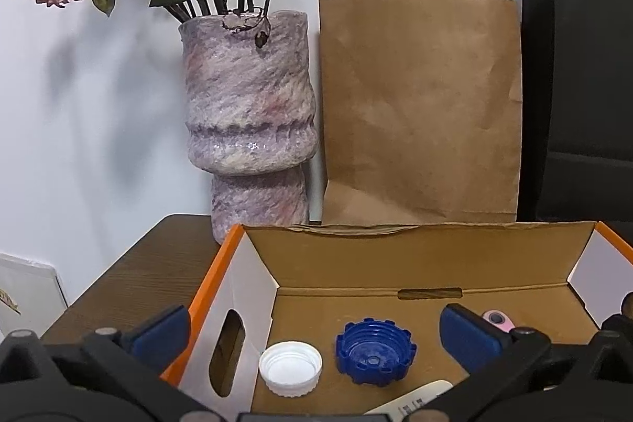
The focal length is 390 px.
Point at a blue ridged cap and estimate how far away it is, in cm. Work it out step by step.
Pixel: (375, 352)
Opposite edges: (335, 348), (415, 357)
Span in the image = sqrt((415 - 335)**2 + (357 - 348)**2) = 81 px
Real span ~ 5.4 cm
Distance = focal length * real span / span in the image = 390 * 5.4 / 81 = 26.0 cm
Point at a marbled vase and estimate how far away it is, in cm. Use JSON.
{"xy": [248, 112], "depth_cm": 33.1}
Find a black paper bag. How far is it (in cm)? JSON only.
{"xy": [626, 90], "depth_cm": 26.8}
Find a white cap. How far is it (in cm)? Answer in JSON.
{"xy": [291, 368], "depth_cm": 24.5}
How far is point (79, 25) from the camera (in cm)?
45.4
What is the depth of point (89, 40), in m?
0.461
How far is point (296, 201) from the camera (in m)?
0.414
